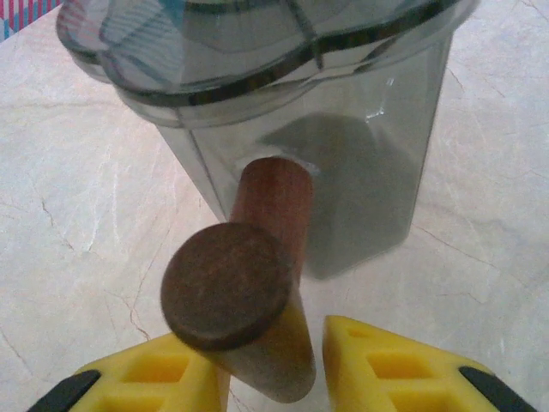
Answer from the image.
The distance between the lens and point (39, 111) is 249 millimeters.
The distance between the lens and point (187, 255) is 49 millimeters.
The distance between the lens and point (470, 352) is 113 millimeters.
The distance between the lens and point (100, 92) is 241 millimeters.
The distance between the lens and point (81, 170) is 205 millimeters.
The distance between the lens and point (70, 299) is 162 millimeters.
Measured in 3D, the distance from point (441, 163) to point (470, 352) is 78 millimeters.
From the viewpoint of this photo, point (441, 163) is 150 millimeters away.
